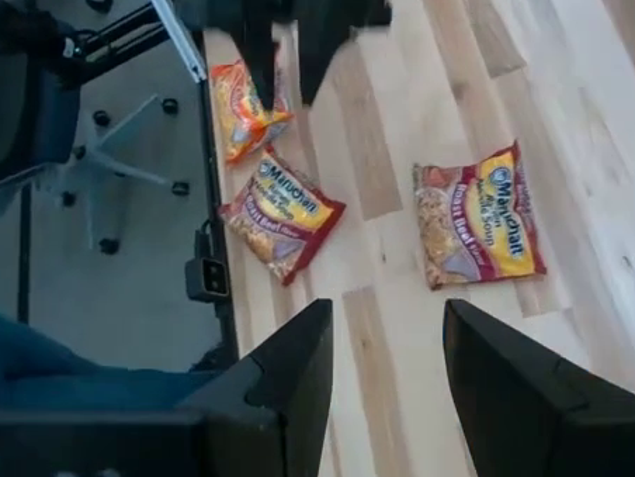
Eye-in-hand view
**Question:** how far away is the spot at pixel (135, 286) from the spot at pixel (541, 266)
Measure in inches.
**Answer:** 65.1 inches.

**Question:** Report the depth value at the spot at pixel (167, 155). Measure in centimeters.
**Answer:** 188.4 centimeters.

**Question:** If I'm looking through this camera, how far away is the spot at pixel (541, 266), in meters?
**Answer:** 0.409 meters.

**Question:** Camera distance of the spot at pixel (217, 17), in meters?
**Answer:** 0.324 meters.

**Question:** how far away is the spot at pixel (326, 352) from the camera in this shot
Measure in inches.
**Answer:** 3.5 inches.

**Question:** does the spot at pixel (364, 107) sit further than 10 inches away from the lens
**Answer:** Yes.

